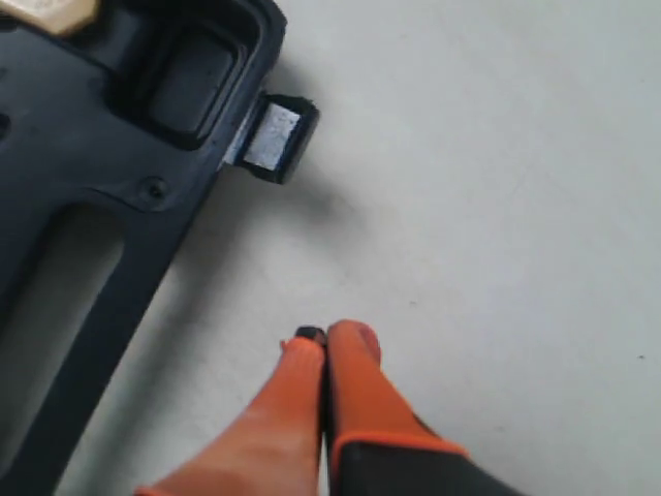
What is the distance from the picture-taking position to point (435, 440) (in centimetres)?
7.3

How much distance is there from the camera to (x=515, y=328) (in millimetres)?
186

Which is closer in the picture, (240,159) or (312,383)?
(312,383)

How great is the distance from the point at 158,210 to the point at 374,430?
0.279 feet

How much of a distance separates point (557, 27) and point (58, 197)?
0.18 meters

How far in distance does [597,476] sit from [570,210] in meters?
0.10

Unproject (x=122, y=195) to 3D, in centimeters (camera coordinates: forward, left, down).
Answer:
(13.4, 5.4, -0.8)

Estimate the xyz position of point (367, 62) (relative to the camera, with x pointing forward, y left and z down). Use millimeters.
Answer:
(181, -13, -59)

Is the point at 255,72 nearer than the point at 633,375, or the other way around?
the point at 255,72

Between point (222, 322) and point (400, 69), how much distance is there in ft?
0.36

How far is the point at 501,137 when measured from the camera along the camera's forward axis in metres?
0.19

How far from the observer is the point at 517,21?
0.19m

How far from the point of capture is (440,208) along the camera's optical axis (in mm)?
184

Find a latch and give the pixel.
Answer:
(271,137)

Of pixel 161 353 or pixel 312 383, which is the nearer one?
pixel 312 383

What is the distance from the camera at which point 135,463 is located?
167mm

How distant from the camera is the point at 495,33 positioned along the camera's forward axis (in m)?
0.19

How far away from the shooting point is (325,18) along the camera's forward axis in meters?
0.18
